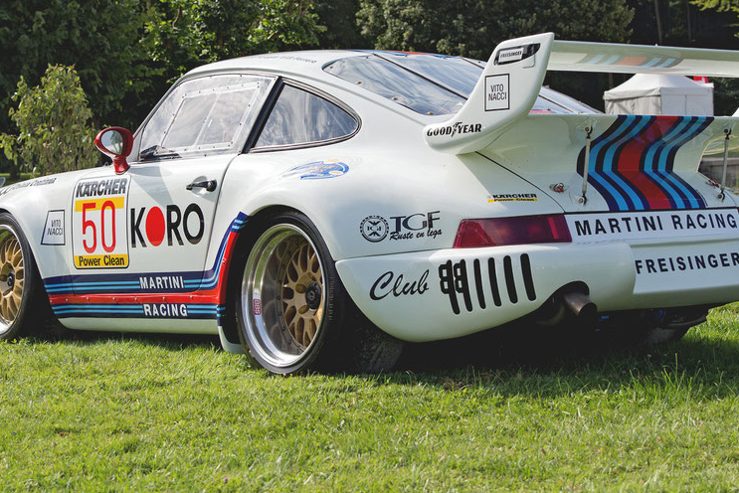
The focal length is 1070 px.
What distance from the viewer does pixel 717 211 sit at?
4.62 m

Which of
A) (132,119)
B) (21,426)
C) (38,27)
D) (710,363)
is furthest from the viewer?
(132,119)

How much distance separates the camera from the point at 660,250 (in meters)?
4.30

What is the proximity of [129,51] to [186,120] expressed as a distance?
16224 millimetres

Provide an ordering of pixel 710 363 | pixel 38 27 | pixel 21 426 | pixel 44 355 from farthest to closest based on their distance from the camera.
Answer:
pixel 38 27
pixel 44 355
pixel 710 363
pixel 21 426

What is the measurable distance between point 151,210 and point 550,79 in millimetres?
35137

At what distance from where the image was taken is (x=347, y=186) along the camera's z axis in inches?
174

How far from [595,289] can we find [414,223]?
29.7 inches

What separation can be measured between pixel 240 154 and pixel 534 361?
1.70m

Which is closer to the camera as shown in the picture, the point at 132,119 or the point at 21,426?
the point at 21,426

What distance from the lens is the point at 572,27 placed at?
34.7m

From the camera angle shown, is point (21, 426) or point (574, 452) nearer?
point (574, 452)

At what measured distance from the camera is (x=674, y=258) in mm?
4331

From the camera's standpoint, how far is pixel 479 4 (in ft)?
113

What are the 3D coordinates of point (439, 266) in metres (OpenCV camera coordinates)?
(0.27, 0.08, 4.12)

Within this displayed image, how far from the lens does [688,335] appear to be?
5527mm

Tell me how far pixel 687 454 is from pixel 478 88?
1.61 m

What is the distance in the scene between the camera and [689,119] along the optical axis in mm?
4478

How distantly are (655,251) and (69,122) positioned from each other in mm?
10233

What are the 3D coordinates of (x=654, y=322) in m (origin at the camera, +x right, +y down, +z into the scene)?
(1.24, 0.33, 4.62)

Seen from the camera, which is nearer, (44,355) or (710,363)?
(710,363)

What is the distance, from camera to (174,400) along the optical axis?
13.9ft

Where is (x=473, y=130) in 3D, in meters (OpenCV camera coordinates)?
(0.40, -0.45, 4.11)
